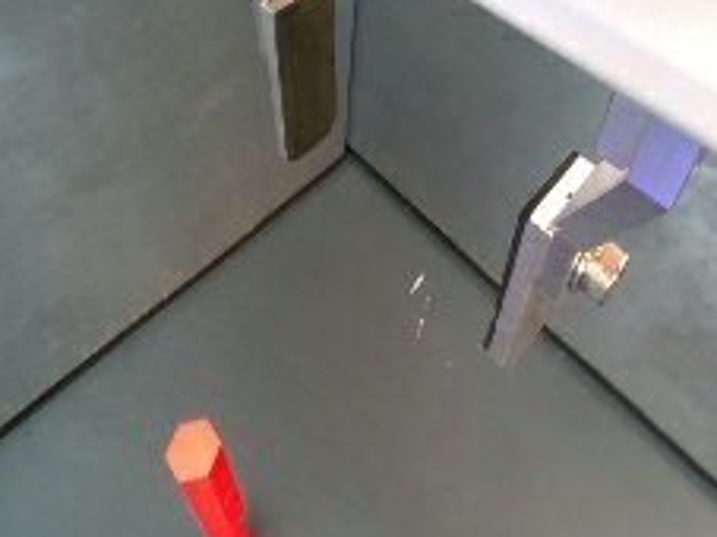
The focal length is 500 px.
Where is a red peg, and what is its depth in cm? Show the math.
Location: (197, 459)
Endpoints: (195, 504), (235, 485)
Apparent size = sqrt((235 - 195)^2 + (504 - 485)^2) = 44 px
Physical size ≈ 1.9 cm
Depth = focal length * physical size / apparent size = 500 * 1.9 / 44 = 21.6 cm
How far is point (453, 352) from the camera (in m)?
0.347
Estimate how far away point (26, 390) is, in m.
0.314
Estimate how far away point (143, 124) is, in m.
0.345
